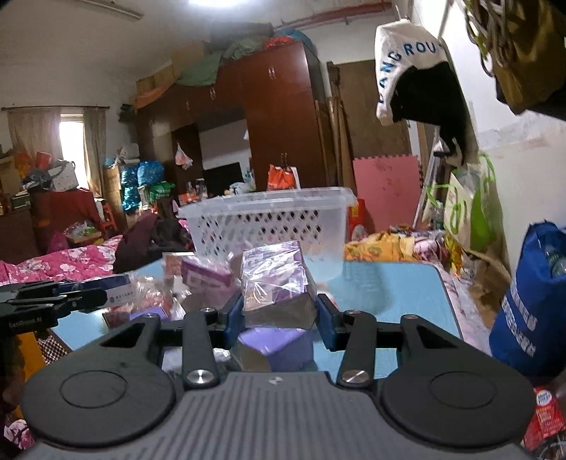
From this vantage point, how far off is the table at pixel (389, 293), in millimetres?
333 millimetres
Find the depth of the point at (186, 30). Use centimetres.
258.9 centimetres
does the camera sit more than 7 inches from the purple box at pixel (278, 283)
No
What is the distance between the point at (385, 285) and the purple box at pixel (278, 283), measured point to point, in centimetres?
28.2 centimetres
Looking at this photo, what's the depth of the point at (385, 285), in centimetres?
36.1 centimetres
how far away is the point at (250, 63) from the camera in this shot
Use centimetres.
247.9 centimetres
